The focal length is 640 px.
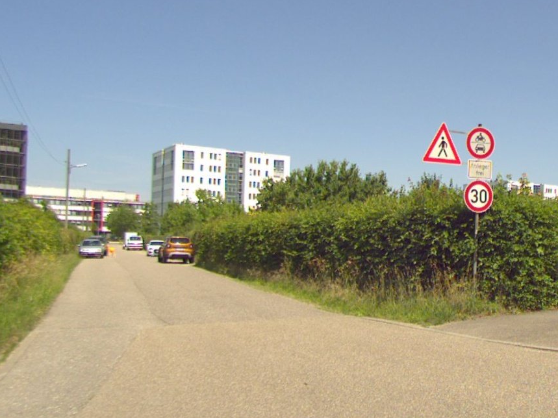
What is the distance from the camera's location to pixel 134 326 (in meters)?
11.1

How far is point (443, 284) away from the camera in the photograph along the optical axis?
12.0 m

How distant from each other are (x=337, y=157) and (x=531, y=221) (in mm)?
17649

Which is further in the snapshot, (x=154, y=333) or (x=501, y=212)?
(x=501, y=212)

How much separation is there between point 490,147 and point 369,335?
4.79 metres

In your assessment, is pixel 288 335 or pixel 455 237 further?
pixel 455 237

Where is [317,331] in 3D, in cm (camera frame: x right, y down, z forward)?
(58, 178, 970)

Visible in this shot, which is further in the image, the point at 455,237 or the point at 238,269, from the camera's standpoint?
the point at 238,269

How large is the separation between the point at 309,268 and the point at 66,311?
7.00 metres

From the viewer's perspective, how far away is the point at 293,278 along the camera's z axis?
18907 mm

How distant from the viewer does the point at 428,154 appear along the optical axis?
1156 centimetres

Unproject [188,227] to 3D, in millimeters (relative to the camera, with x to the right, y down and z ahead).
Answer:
(-6675, 1364, 51039)

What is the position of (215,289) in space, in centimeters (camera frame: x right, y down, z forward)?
(-175, 223, 1904)

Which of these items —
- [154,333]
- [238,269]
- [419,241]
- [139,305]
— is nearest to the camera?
[154,333]

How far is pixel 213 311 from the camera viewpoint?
1354 centimetres

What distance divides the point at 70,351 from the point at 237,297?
8332 millimetres

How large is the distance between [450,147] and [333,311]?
4.18m

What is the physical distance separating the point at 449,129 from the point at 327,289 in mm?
5649

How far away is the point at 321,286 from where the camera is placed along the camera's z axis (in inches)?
652

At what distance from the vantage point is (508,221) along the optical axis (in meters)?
11.8

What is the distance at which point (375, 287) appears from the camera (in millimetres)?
13532

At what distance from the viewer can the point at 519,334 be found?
900cm

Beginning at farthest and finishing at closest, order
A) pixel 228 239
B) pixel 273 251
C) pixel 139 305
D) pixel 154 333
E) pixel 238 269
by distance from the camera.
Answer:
pixel 228 239
pixel 238 269
pixel 273 251
pixel 139 305
pixel 154 333
